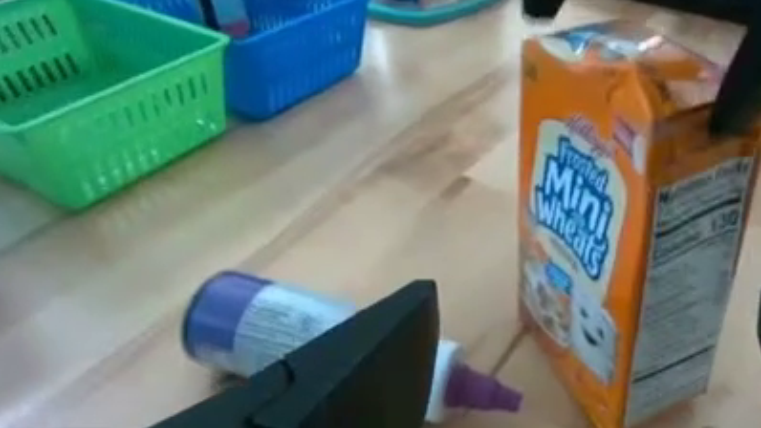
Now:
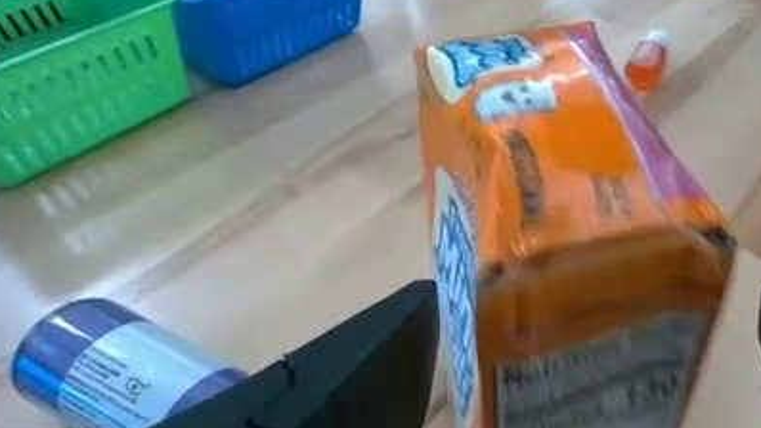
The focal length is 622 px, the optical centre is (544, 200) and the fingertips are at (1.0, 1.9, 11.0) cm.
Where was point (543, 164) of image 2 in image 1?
[661, 72]
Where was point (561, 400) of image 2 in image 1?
[682, 224]
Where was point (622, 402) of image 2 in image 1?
[709, 230]
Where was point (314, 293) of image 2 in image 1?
[391, 268]
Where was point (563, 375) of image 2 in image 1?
[683, 201]
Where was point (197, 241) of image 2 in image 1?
[275, 240]
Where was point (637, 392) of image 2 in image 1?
[717, 225]
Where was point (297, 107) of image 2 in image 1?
[324, 135]
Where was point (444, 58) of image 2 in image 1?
[556, 39]
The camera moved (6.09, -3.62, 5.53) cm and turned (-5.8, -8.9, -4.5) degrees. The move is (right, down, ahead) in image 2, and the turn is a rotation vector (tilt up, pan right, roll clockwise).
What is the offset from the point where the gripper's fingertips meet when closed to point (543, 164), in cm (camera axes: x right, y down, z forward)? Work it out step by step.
Same point in image 1: (661, 72)
Lens distortion: small
With the camera's turn undone = (661, 72) rotated by (5.8, 8.9, 4.5) degrees = (783, 12)
Disparity in x = 783 - 543 = 240 px
Pixels from centre = 783 - 544 = 239 px
Depth = (focal length * move right - pixels from centre * move ahead) / disparity = (622 * 6.09 - 239 * 5.53) / 240 = (3787.98 - 1321.67) / 240 = 2466.31 / 240 = 10.3 cm
Right of the camera = (x - centre x) * depth / focal length = (543 - 544) * 10.3 / 622 = 0.0 cm
Down from the camera = (y - centre y) * depth / focal length = (164 - 200) * 10.3 / 622 = -0.6 cm
Offset = (right, down, depth) - fingertips = (0.0, -0.6, 10.3) - (1.0, 1.9, 11.0) = (-1.0, -2.5, -0.7) cm
Would the fingertips close on that exact spot? no
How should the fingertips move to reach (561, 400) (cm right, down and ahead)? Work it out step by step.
Same point in image 1: (682, 224)
Lens distortion: small
With the camera's turn undone = (682, 224) rotated by (5.8, 8.9, 4.5) degrees = (788, 176)
Disparity in x = 788 - 561 = 227 px
Pixels from centre = 788 - 544 = 244 px
Depth = (focal length * move right - pixels from centre * move ahead) / disparity = (622 * 6.09 - 244 * 5.53) / 227 = (3787.98 - 1349.32) / 227 = 2438.66 / 227 = 10.7 cm
Right of the camera = (x - centre x) * depth / focal length = (561 - 544) * 10.7 / 622 = 0.3 cm
Down from the camera = (y - centre y) * depth / focal length = (400 - 200) * 10.7 / 622 = 3.4 cm
Offset = (right, down, depth) - fingertips = (0.3, 3.4, 10.7) - (1.0, 1.9, 11.0) = (-0.7, 1.5, -0.3) cm
Would the fingertips close on that exact spot? maybe
